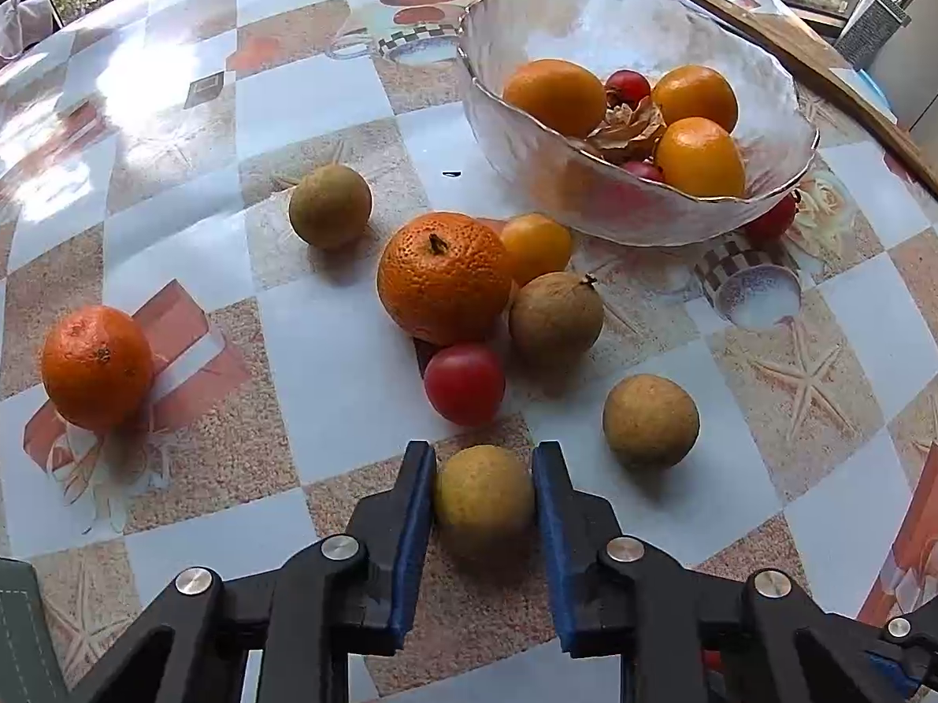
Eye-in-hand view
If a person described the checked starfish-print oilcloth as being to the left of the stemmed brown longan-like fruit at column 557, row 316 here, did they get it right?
yes
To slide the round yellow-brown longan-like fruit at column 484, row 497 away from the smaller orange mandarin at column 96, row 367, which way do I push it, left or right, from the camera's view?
right
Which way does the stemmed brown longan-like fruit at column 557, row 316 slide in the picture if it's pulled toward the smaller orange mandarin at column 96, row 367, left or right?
left
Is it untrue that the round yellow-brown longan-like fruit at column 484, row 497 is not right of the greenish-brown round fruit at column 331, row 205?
yes
